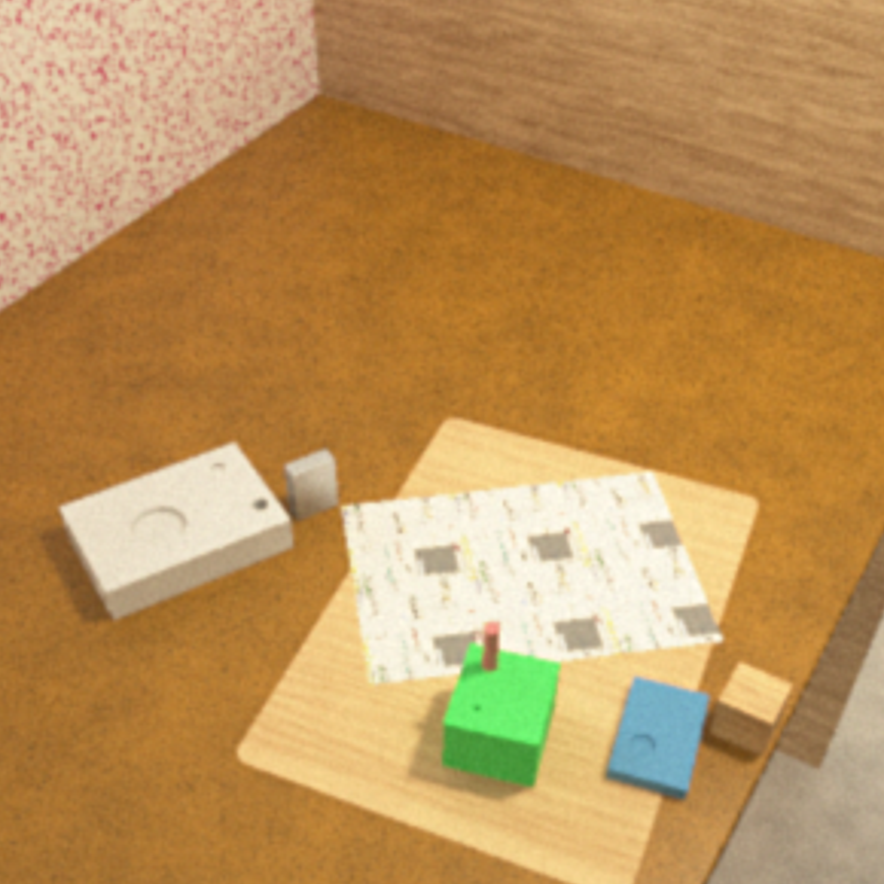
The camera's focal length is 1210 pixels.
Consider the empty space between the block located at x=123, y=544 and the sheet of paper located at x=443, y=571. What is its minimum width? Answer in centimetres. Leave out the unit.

5

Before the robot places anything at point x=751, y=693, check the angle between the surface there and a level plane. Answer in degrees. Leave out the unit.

1

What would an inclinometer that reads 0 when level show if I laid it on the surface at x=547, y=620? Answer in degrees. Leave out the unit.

0

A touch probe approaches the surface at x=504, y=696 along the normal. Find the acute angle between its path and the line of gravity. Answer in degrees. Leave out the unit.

0

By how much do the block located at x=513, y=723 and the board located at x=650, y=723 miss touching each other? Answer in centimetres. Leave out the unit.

5

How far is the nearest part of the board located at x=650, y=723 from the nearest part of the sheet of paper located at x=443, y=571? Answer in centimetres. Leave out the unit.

3

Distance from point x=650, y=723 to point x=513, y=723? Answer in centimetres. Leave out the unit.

12

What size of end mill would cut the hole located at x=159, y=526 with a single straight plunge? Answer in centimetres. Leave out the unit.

5

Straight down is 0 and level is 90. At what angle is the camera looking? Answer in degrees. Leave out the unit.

49

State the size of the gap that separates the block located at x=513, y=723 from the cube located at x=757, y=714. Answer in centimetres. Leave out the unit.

12

